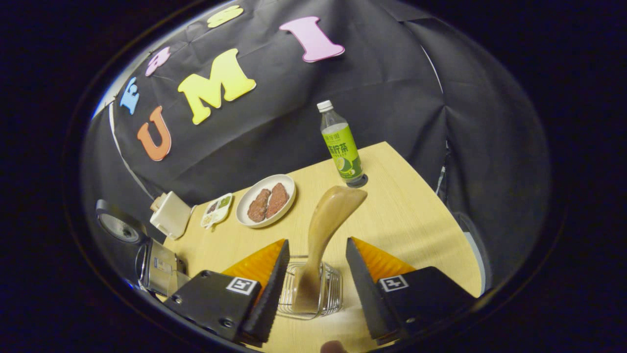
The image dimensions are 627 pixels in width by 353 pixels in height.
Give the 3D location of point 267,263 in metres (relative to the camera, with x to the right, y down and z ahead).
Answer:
(-0.036, 0.072, 0.101)

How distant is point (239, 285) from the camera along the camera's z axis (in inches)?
2.40

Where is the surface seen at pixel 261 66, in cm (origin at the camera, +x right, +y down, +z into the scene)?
(-20.5, -49.5, 43.7)

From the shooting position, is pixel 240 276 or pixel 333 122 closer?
pixel 240 276

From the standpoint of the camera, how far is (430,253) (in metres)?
0.166

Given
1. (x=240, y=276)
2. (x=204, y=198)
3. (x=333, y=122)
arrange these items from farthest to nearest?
(x=204, y=198) → (x=333, y=122) → (x=240, y=276)

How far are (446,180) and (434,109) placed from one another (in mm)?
484

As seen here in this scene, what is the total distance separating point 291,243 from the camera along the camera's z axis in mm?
300

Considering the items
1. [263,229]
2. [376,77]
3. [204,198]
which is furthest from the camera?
[204,198]

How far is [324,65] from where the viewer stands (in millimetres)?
441

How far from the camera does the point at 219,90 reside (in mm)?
474

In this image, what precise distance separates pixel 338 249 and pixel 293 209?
17.3 cm

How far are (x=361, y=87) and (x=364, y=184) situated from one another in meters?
0.435

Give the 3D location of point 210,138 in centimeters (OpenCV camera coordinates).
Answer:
(-47.3, -21.1, 58.6)

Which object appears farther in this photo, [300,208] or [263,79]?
[263,79]

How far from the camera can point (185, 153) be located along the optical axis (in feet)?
1.973

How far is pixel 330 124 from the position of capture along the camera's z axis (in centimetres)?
29.7

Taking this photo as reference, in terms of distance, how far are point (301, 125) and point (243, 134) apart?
9.82 inches

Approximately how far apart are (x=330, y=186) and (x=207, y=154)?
61.7cm

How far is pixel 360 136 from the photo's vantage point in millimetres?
604

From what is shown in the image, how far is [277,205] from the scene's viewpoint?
39.8 centimetres

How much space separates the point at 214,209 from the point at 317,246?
581 mm

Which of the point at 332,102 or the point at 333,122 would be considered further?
the point at 332,102
